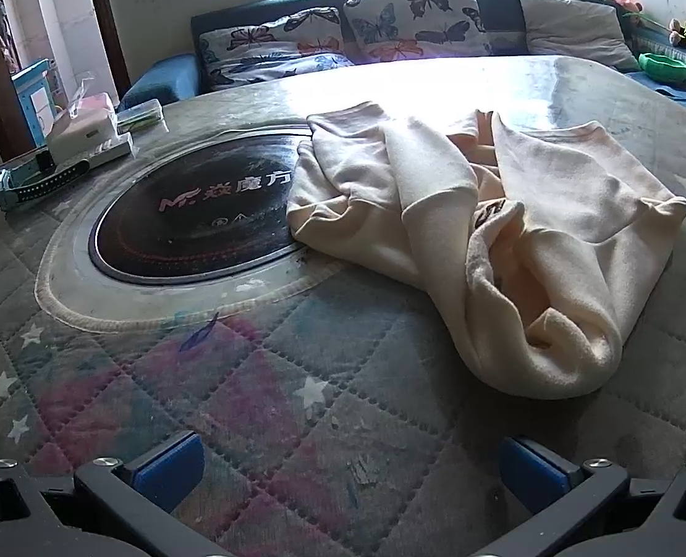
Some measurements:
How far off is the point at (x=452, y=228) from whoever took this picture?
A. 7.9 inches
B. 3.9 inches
A
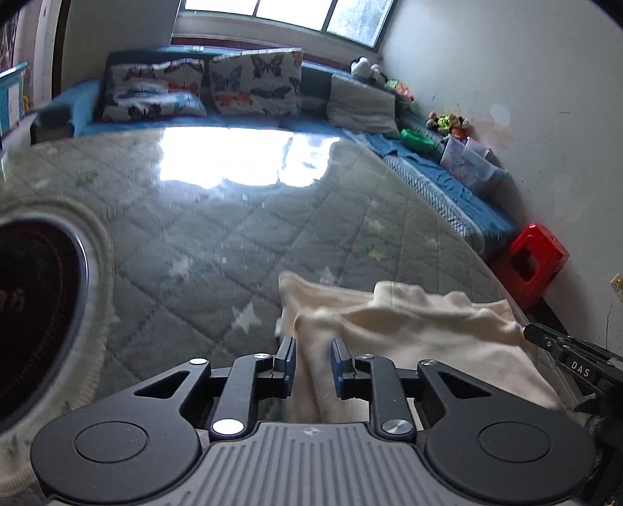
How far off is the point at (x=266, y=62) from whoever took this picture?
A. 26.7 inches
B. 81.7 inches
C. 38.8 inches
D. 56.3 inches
D
